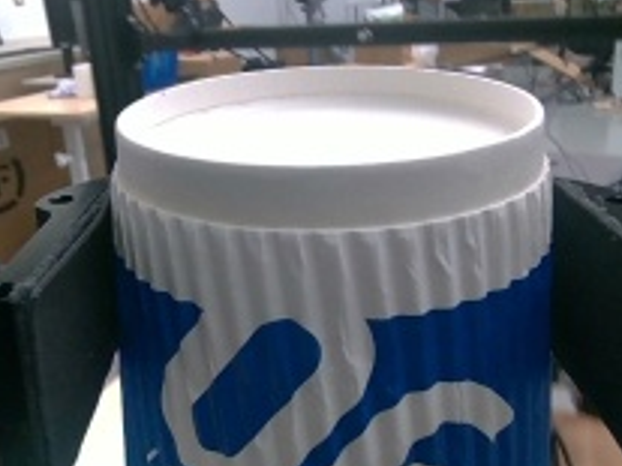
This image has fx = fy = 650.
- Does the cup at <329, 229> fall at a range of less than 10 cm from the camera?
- Yes.
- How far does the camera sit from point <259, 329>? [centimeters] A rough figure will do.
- About 7 cm.
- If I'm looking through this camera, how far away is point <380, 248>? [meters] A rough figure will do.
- About 0.07 m.
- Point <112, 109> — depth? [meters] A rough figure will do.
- About 1.41 m.
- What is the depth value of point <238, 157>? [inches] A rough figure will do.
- About 3 in.
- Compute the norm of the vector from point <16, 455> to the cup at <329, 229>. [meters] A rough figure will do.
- About 0.04 m.
